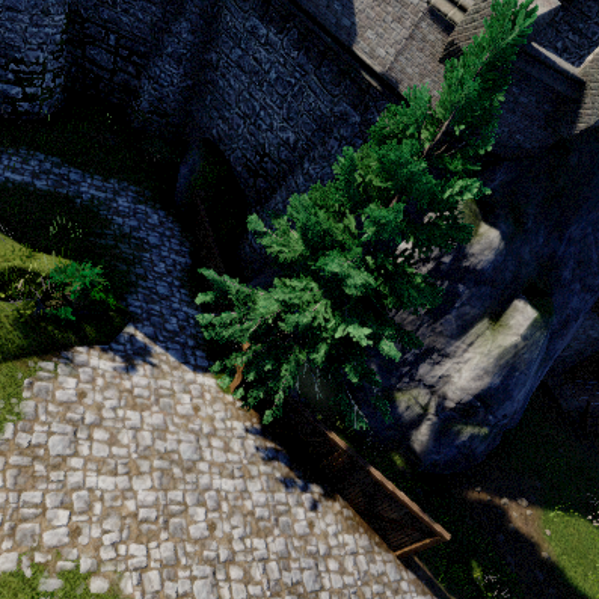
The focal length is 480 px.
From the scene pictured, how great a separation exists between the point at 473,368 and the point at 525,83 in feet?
26.9

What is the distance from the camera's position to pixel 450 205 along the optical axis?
10.1 metres

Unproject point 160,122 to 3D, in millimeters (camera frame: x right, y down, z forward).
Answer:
(-6031, -7591, 20097)

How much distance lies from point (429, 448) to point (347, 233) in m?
9.03

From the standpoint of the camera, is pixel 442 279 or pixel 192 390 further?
pixel 442 279

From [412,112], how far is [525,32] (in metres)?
2.04

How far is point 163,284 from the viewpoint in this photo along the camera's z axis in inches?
590

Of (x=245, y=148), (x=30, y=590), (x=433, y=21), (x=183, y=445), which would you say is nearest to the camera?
(x=30, y=590)

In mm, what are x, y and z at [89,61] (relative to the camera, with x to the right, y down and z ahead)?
(-9018, -10196, 19675)

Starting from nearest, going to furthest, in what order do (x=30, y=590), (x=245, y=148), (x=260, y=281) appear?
(x=30, y=590) < (x=260, y=281) < (x=245, y=148)

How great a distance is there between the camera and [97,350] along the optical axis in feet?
36.6

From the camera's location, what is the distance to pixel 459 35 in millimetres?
12083

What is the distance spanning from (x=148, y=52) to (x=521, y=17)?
16.3 metres

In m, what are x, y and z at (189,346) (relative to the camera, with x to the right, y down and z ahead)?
(-3.14, 1.30, 13.32)

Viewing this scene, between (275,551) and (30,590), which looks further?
(275,551)

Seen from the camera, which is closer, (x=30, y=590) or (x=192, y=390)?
(x=30, y=590)

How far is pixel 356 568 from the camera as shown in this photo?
1208cm

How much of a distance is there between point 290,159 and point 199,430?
10738 mm

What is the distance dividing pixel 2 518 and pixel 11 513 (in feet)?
0.49

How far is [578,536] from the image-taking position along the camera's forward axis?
60.4 feet

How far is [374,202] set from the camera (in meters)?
10.4

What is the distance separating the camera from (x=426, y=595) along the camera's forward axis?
13253mm

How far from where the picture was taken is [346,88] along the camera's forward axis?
1561 centimetres
